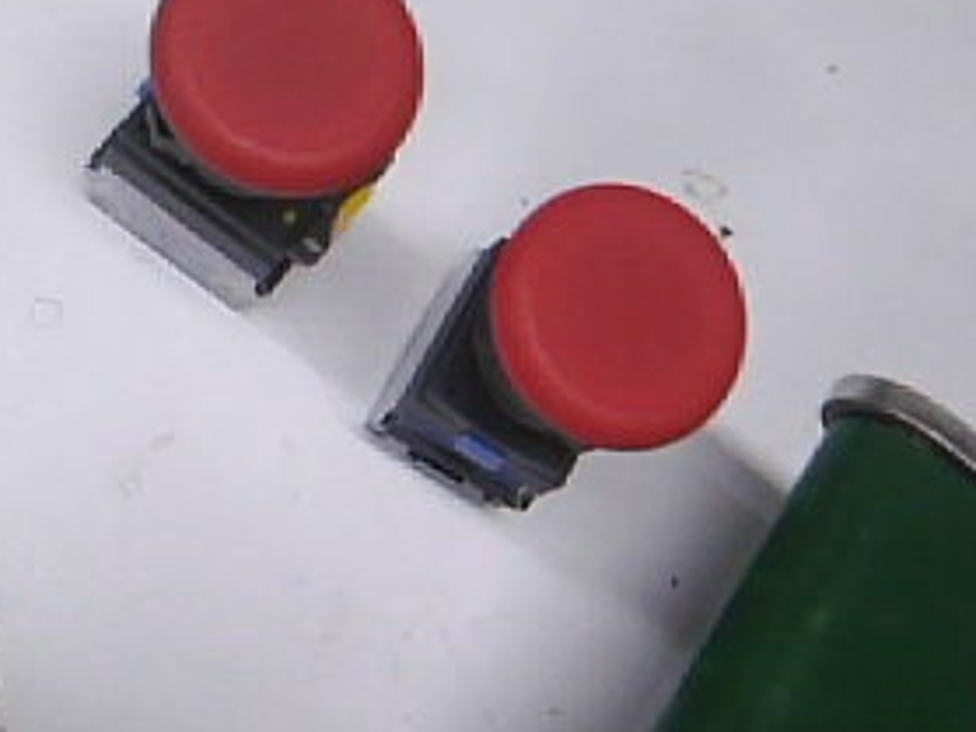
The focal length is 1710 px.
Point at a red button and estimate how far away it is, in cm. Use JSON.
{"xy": [285, 43], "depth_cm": 23.8}
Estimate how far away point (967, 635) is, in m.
0.25
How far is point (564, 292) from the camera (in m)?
0.24
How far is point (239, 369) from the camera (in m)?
0.30
